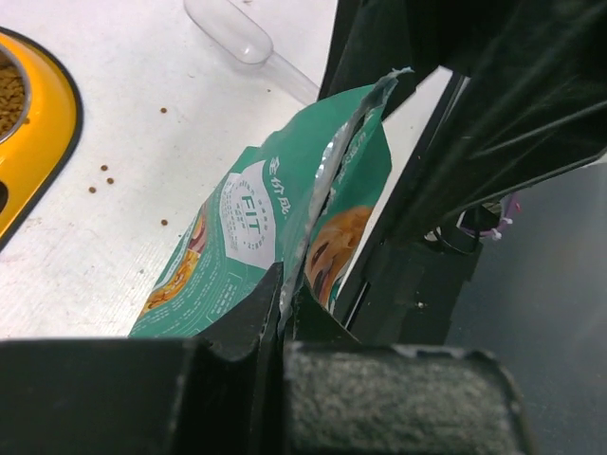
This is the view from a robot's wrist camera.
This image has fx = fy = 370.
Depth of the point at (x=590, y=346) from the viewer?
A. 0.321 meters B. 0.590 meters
B
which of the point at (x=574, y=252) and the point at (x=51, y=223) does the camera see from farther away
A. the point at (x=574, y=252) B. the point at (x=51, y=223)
A
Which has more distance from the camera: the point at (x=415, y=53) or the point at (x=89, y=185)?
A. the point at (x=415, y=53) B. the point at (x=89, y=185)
B
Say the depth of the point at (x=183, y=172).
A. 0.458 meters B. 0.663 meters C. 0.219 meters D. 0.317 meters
A
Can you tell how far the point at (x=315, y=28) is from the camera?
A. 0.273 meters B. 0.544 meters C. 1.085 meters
B
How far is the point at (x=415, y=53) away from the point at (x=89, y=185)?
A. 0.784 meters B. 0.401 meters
B
